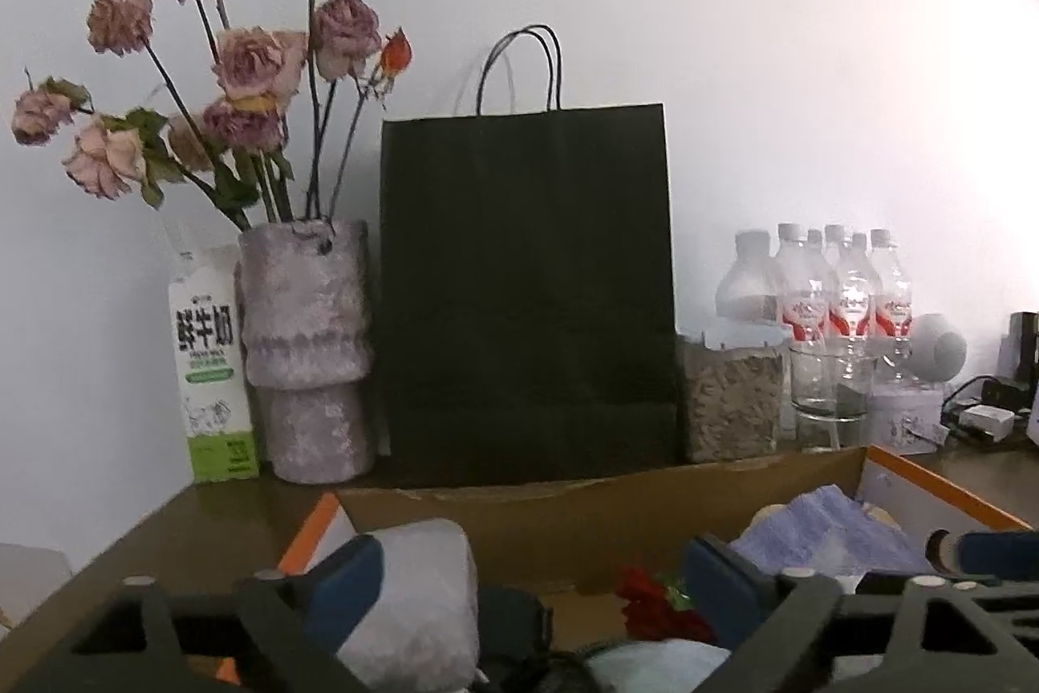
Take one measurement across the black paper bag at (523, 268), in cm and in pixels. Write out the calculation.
Actual size: about 25.0 cm
Opposite edges: (381, 276), (670, 260)
Size in the image = sqrt((670 - 381)^2 + (276 - 260)^2) = 289 px
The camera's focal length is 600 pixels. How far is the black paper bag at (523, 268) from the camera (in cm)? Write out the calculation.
Distance = focal length * actual size / size in the image = 600 * 25.0 / 289 = 51.9 cm
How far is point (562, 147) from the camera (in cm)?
48.9
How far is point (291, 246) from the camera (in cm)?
48.2
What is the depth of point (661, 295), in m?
0.503
